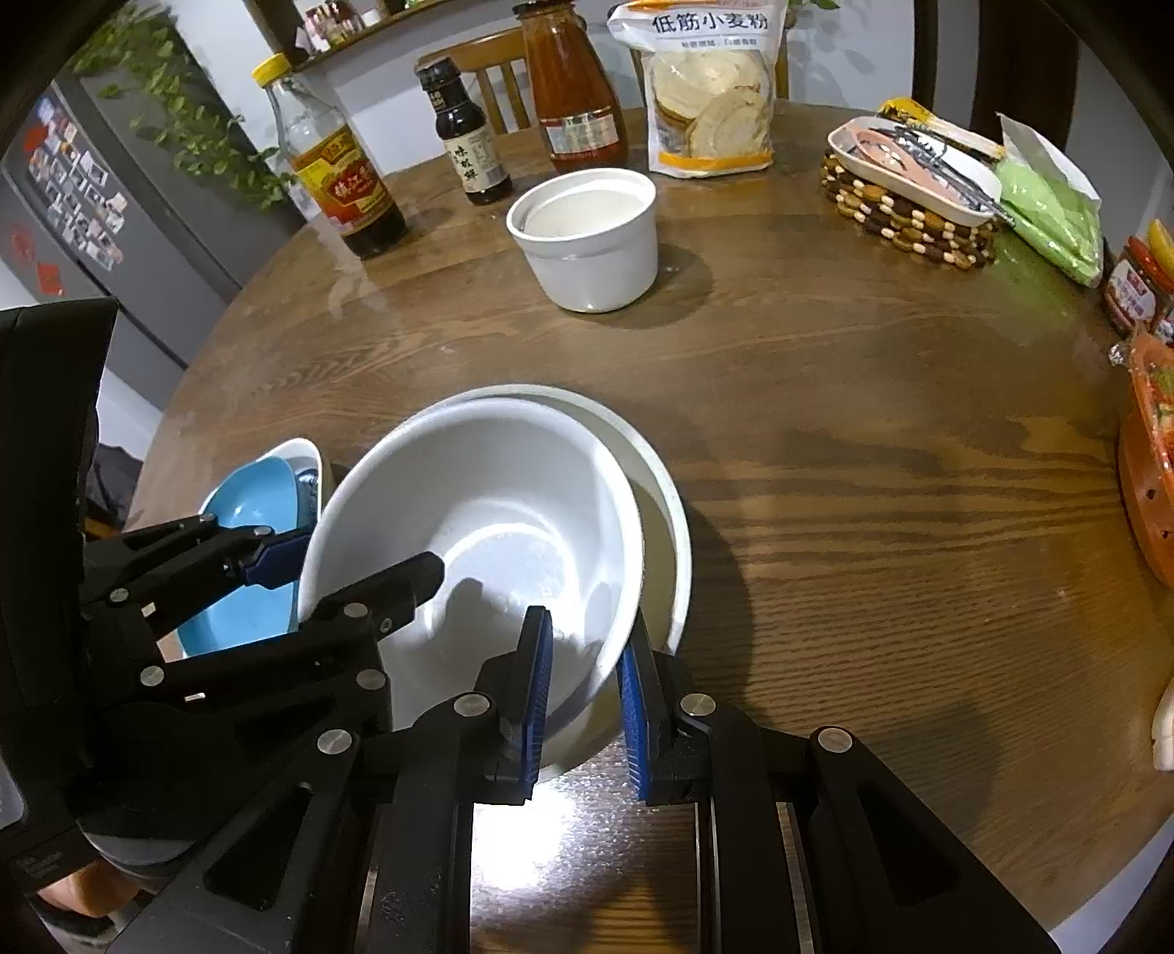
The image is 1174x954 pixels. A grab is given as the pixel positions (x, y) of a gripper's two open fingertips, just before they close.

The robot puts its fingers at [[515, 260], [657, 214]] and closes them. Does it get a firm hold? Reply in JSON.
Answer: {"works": true}

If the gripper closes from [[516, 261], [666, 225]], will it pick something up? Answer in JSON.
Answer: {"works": true}

